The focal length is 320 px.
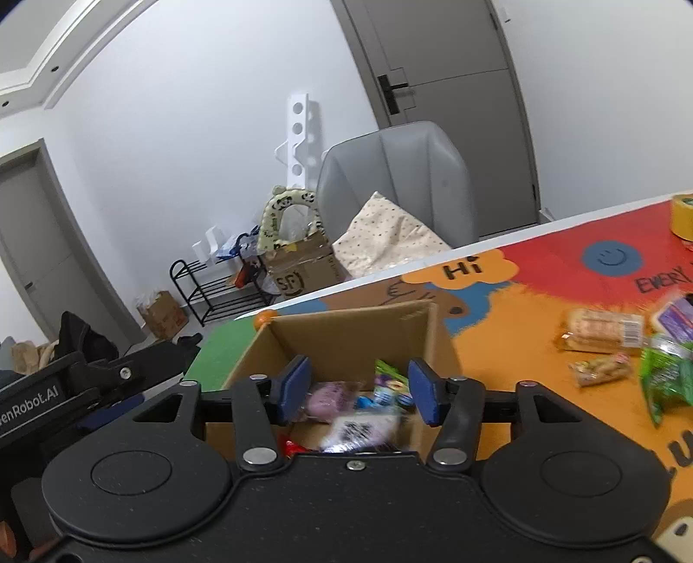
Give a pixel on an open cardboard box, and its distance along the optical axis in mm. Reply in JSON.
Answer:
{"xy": [347, 342], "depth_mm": 272}

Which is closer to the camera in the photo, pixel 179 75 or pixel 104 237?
pixel 179 75

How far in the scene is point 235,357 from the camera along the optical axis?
44.2cm

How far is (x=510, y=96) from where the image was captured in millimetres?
1459

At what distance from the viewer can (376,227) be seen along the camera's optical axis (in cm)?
94.2

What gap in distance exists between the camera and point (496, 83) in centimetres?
143.1

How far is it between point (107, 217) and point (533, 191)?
3041 millimetres

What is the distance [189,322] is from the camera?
2295mm

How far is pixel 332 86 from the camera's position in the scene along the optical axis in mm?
1522

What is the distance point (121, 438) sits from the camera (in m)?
0.052

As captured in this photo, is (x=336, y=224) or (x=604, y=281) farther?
(x=336, y=224)

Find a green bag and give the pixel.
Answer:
[665,381]

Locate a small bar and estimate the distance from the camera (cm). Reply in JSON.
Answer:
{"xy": [600, 368], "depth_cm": 20.8}

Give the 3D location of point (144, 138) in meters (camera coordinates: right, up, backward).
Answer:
(-1.395, 0.971, -1.648)

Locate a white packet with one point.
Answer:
(360, 429)

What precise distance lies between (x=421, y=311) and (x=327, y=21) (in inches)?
71.43

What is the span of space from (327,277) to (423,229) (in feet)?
3.025

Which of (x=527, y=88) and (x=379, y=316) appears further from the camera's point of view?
(x=527, y=88)

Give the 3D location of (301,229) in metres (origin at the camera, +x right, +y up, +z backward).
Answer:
(-0.292, 0.301, -1.701)

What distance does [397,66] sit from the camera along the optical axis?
4.725 ft

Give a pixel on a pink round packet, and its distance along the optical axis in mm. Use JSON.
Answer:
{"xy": [323, 396], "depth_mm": 276}

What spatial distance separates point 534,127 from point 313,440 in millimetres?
1868

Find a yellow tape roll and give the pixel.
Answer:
(682, 217)
